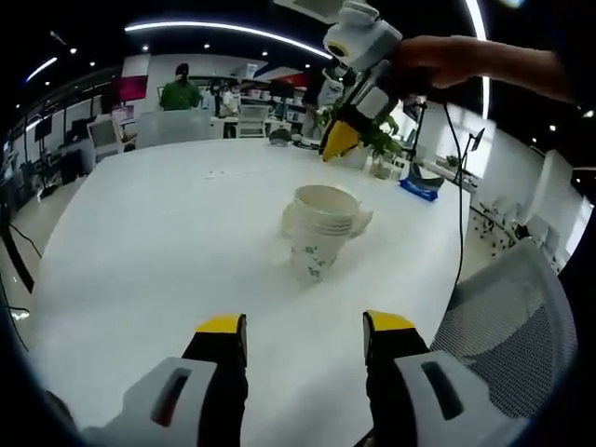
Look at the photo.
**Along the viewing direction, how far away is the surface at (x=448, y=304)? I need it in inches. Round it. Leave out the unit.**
9

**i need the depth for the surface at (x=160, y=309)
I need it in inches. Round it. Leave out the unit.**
6

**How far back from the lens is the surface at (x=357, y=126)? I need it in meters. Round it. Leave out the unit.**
0.18

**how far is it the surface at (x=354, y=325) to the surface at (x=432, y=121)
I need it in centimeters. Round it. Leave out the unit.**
582

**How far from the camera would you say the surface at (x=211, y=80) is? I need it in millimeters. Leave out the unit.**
3545

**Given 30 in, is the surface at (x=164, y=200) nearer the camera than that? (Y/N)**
Y

